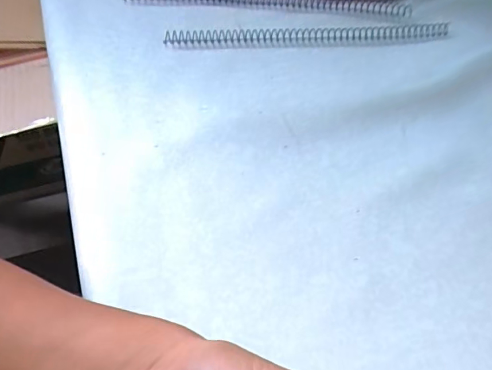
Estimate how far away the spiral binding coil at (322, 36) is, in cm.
42.6
